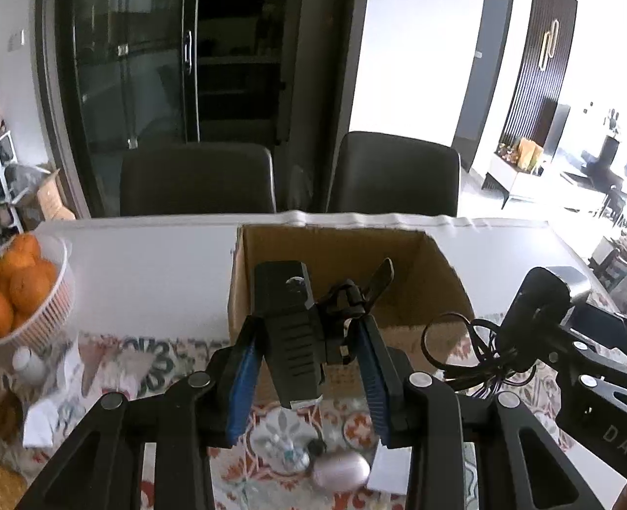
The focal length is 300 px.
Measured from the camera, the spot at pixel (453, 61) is 45.0 inches away.
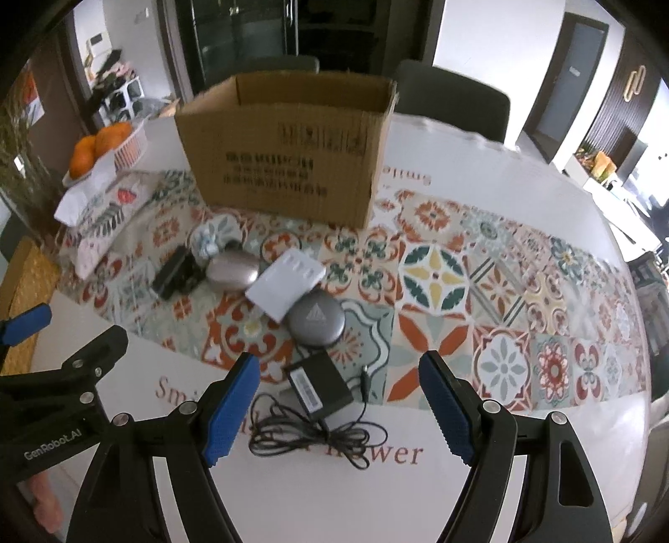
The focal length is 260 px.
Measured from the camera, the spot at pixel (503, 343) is 9.8 inches away.
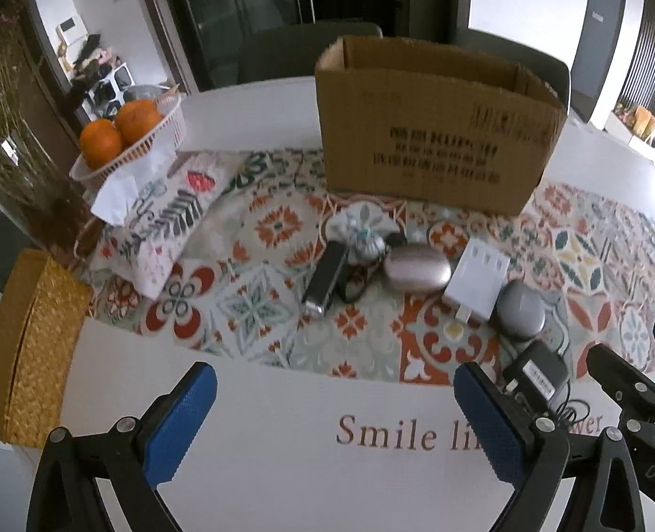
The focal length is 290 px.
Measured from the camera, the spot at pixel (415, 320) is 9.6 inches away.
